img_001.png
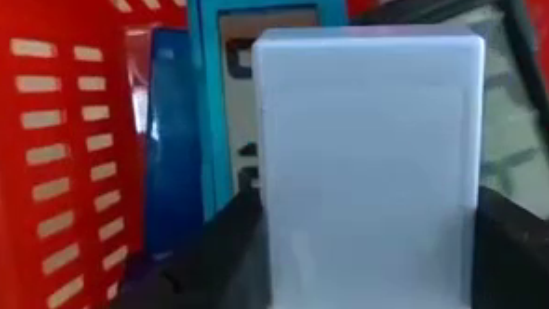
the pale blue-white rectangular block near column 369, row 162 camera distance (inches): 3.6
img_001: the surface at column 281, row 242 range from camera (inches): 3.8
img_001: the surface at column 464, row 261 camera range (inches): 3.8
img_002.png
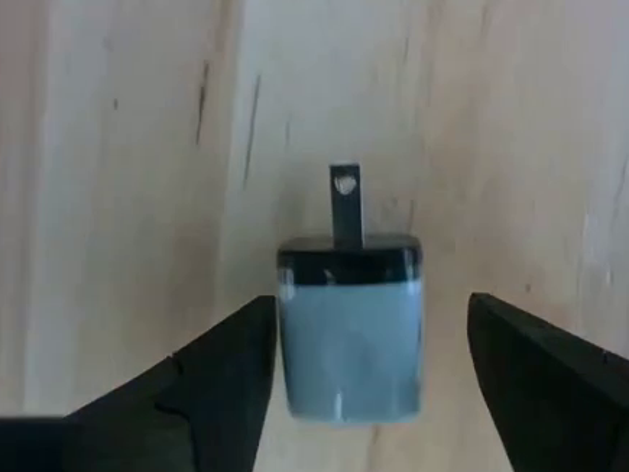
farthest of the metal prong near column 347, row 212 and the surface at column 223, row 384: metal prong near column 347, row 212
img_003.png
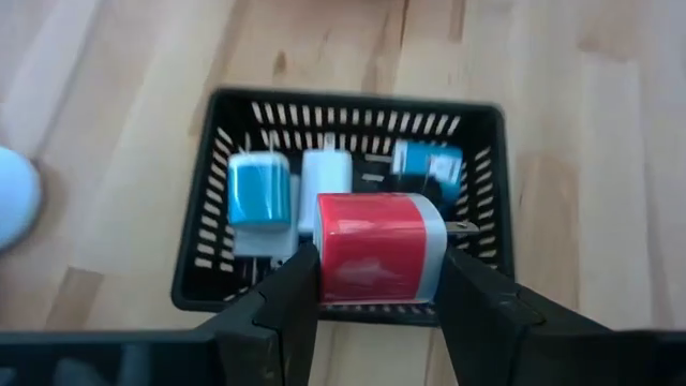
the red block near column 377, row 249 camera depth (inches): 3.6
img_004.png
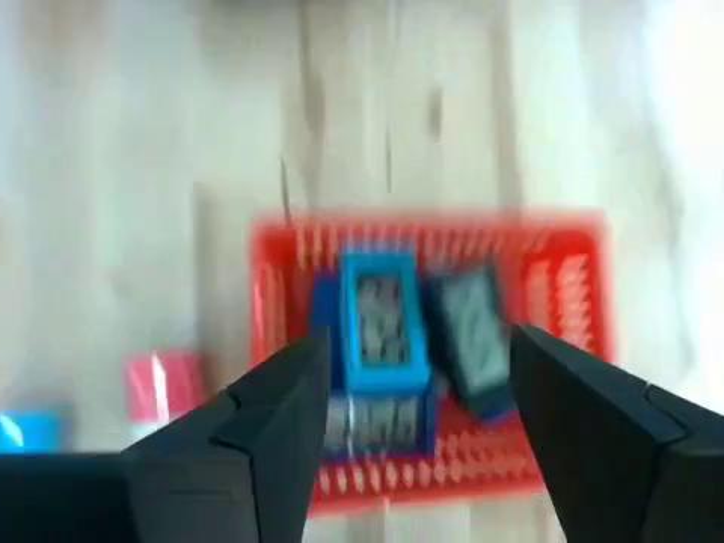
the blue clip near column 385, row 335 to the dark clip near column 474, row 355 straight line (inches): 1.5
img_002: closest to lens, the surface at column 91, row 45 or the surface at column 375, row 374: surface at column 375, row 374
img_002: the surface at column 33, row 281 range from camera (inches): 4.6
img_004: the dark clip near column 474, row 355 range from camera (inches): 8.3
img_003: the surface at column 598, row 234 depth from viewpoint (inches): 8.7
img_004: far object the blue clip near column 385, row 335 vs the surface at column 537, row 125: surface at column 537, row 125
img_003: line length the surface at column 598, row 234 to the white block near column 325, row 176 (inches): 7.1
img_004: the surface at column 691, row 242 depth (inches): 11.2
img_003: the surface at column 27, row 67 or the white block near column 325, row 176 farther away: surface at column 27, row 67
